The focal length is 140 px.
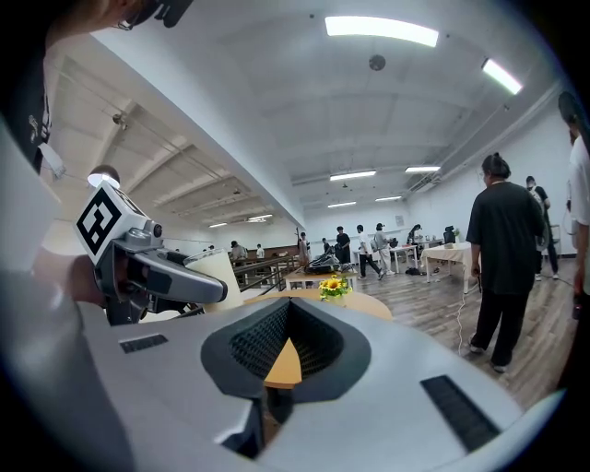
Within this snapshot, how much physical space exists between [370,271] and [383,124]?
175.93 inches

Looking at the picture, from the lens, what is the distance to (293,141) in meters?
2.925

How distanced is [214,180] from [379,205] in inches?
262.11

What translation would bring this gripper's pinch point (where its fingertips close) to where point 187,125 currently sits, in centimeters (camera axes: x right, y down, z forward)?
(-86.9, -93.2, 70.5)

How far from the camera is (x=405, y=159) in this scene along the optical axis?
11.446 ft

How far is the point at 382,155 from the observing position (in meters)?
3.406

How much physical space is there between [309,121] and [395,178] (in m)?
4.143

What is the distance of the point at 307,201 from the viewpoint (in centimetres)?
581.4

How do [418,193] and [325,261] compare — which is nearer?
[325,261]

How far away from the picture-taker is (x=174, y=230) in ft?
16.426

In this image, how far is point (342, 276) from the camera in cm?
167.1

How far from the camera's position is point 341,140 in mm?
2945

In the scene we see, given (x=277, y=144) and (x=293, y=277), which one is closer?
(x=293, y=277)

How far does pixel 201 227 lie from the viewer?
20.072ft

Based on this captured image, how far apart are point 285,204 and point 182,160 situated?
9.846 ft

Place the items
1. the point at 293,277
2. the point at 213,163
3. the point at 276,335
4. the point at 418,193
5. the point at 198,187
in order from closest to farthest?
the point at 276,335, the point at 293,277, the point at 213,163, the point at 198,187, the point at 418,193

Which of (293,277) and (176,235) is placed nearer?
(293,277)

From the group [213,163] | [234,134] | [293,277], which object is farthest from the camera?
[213,163]

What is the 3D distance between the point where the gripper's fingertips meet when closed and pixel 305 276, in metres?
1.884

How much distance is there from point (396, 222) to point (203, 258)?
720.2 cm

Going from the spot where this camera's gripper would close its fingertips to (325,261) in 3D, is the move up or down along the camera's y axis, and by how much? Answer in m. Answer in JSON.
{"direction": "down", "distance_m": 0.330}

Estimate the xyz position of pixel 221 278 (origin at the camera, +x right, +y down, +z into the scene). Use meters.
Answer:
(-0.081, 0.052, 0.142)

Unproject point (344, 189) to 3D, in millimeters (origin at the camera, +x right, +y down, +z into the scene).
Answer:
(2020, -1729, 5297)

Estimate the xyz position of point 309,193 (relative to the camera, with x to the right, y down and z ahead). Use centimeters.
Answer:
(60.3, -155.2, 536.9)

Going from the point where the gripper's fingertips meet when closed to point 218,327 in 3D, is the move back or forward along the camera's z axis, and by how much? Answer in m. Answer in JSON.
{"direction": "back", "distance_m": 0.056}

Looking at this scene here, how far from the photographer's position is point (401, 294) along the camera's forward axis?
85.72 inches

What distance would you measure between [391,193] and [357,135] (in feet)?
13.059
